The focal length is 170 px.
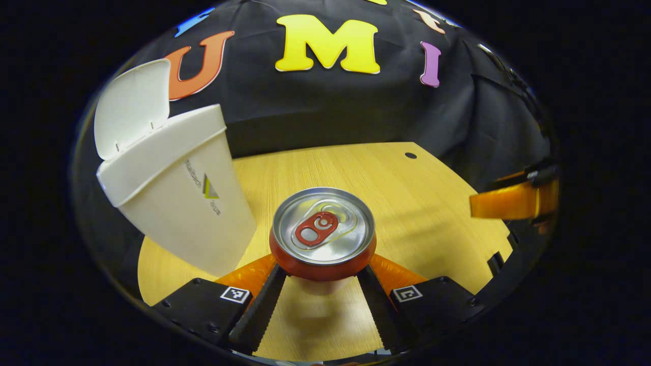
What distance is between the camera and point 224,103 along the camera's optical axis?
1.177 ft

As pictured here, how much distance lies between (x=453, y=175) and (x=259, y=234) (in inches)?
26.22

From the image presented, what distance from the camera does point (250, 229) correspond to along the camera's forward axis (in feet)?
0.984

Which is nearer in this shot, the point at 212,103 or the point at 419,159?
the point at 212,103

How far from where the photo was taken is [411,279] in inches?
3.24

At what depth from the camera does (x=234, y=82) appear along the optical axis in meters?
0.321

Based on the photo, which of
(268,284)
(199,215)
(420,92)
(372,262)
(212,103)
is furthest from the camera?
(420,92)

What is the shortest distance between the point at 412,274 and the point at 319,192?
9.7 centimetres

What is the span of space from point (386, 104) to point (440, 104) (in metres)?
0.289

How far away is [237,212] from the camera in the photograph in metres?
0.256

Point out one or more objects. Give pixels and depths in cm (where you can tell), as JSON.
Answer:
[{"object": "white garbage bin", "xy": [173, 197]}, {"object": "red pop can", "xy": [323, 234], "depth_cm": 9.2}, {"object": "wooden desktop", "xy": [407, 203], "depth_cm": 38.6}]

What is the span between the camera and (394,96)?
470 millimetres

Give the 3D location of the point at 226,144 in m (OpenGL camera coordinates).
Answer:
(-0.147, 0.075, -0.206)

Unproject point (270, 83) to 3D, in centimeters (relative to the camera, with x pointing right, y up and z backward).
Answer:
(-15.5, 34.2, -35.9)

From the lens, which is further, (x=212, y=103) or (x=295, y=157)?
(x=295, y=157)

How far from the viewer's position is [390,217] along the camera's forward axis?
1.131 ft

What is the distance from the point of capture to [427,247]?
0.272 metres

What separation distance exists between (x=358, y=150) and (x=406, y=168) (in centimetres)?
19.6
